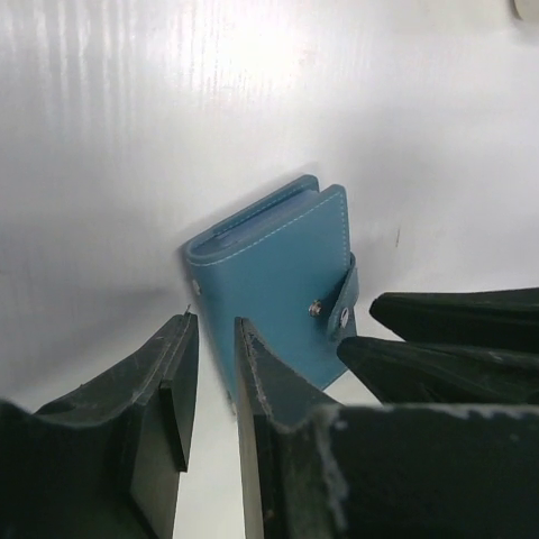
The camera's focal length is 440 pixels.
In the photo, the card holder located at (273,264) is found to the right of the gripper.
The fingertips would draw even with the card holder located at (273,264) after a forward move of 3.4 cm.
